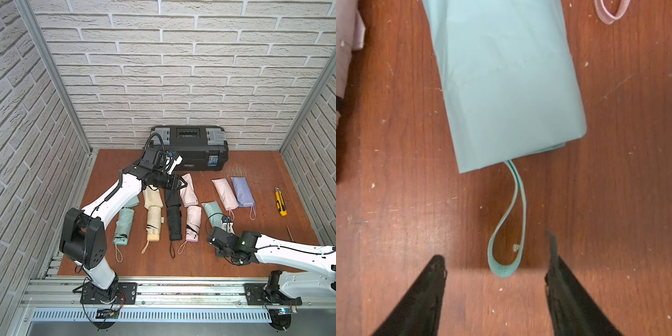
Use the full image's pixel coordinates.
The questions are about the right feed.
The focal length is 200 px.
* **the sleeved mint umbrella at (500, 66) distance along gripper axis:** 4 cm
